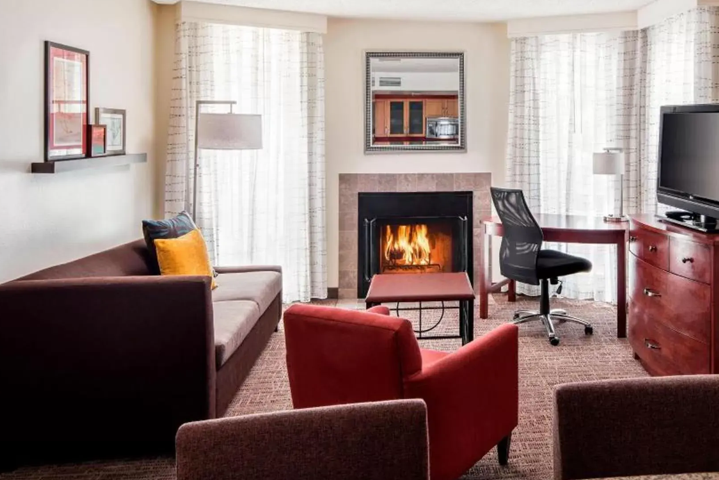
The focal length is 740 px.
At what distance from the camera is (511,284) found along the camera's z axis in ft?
20.6

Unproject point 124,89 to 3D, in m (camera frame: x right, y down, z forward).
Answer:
(-1.54, -1.00, 5.28)

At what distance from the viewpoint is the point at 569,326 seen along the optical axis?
17.9 ft

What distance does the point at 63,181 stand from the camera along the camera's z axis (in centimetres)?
433

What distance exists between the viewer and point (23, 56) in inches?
151

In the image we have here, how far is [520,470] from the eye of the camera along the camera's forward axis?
302cm

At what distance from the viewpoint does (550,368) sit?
14.5 feet

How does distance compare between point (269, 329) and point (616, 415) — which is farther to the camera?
point (269, 329)

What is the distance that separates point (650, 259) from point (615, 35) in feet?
8.21

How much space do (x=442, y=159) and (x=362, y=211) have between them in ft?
2.74

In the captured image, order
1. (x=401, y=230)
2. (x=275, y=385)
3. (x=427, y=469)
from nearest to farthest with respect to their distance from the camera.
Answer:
1. (x=427, y=469)
2. (x=275, y=385)
3. (x=401, y=230)

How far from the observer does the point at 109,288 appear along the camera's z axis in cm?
331

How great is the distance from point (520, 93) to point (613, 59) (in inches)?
32.0

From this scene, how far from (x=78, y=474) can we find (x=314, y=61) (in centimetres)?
394

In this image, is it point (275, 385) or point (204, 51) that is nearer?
point (275, 385)

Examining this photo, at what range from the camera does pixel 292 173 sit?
20.7 feet

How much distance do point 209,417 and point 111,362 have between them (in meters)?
0.47

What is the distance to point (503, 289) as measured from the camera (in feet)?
22.1

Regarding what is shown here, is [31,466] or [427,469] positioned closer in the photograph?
[427,469]

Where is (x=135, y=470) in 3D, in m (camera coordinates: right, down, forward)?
(-0.94, 0.98, 3.31)

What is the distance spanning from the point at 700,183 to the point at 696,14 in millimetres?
1388

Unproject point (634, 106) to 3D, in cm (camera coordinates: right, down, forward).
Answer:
(223, -108, 581)

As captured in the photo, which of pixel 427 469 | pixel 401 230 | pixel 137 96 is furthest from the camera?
pixel 401 230
